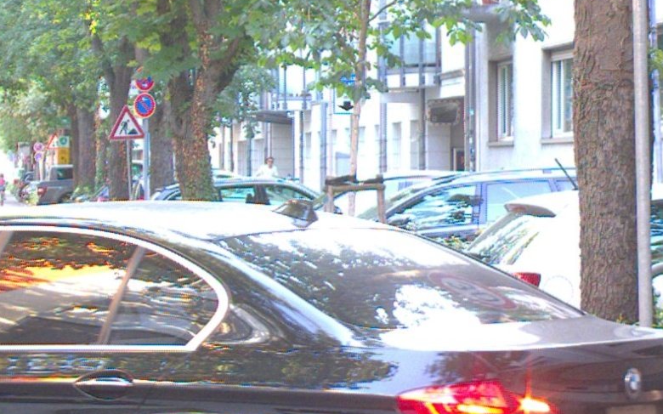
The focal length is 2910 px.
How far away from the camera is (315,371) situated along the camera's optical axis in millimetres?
8789

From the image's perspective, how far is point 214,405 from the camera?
874 centimetres

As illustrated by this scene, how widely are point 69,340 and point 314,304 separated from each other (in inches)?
43.0

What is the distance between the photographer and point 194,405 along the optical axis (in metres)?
8.72

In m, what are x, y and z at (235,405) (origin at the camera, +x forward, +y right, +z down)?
(8.69, -0.29, 0.59)

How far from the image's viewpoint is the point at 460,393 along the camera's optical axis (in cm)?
844

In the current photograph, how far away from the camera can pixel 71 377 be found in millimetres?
9201

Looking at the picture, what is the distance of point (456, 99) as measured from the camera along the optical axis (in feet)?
191

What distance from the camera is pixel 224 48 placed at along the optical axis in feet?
129

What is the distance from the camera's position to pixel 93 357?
922 cm

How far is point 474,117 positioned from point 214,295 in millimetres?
49551

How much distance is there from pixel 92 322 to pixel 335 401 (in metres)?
1.19

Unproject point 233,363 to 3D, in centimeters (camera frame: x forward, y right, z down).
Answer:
(885, -30, 47)

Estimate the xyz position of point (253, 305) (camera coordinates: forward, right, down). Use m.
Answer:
(8.98, -0.24, 0.30)

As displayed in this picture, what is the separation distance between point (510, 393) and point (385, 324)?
0.98 metres

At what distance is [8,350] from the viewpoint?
9.99 m
